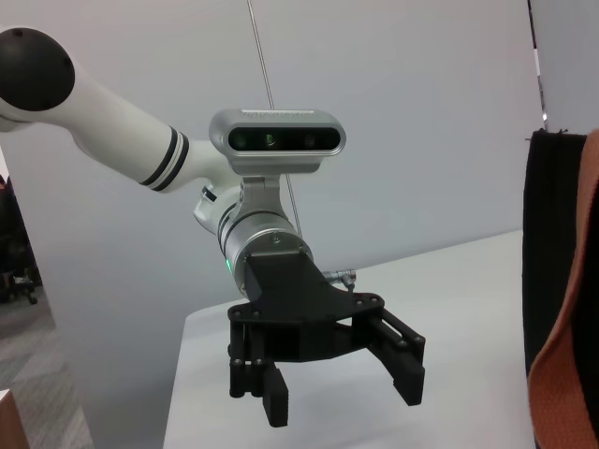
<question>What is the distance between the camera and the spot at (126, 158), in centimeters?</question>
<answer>46.1 cm.</answer>
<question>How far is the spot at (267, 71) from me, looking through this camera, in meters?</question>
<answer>0.808 m.</answer>
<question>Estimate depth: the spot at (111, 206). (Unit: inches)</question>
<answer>32.3 in.</answer>
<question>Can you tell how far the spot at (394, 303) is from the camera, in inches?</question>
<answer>26.2 in.</answer>
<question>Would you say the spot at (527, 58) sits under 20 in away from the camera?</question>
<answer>No.</answer>
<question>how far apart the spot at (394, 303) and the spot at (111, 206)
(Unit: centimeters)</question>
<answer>43.0 cm.</answer>
